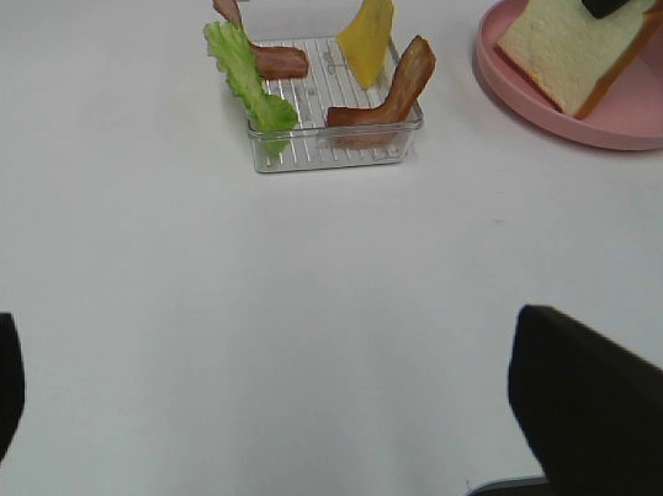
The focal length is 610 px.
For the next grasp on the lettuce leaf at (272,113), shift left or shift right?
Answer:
Right.
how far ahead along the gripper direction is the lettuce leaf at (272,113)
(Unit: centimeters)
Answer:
About 38.3 cm.
